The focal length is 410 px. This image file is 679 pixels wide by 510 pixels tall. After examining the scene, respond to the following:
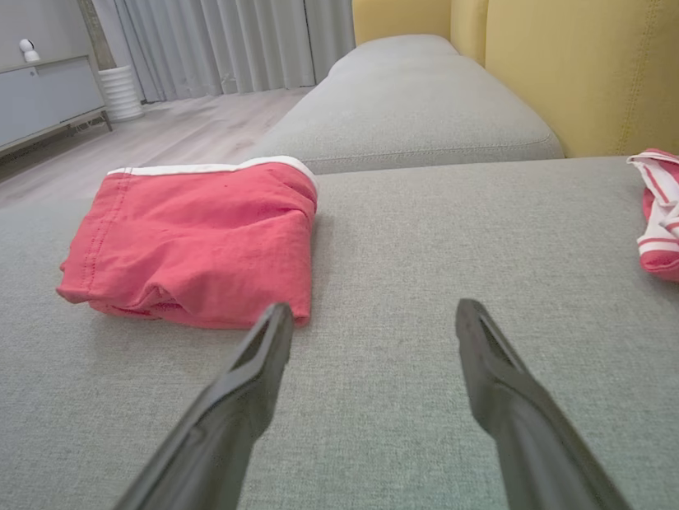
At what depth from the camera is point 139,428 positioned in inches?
7.88

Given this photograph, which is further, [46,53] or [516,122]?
[46,53]

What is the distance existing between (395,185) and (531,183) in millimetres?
129

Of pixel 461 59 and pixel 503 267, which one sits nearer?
pixel 503 267

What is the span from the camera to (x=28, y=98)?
8.041 feet

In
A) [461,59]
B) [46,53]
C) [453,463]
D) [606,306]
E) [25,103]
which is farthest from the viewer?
[46,53]

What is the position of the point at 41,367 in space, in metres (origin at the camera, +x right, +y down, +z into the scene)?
(-0.178, 0.067, 0.246)

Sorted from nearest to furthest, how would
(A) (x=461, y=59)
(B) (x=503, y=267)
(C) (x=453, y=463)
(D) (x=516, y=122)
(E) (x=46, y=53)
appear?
(C) (x=453, y=463), (B) (x=503, y=267), (D) (x=516, y=122), (A) (x=461, y=59), (E) (x=46, y=53)

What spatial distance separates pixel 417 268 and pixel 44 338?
24.7 cm

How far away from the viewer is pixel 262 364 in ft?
0.27

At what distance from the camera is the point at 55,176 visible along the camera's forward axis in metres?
2.20

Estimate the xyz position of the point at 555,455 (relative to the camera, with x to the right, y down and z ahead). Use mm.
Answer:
(35, 33, 61)

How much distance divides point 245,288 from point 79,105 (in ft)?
10.74

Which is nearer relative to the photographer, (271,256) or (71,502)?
(71,502)

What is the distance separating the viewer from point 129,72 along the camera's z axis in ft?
11.16

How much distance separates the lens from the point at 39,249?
39.3cm

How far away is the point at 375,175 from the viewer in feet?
1.47

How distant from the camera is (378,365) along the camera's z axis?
0.21m

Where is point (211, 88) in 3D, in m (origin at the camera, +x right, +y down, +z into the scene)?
(-1.206, -1.568, 4.016)

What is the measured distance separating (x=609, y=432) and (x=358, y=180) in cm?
33.1

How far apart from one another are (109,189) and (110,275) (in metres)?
0.10

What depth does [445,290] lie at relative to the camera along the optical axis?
0.25 metres

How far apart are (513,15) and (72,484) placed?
129.9 centimetres
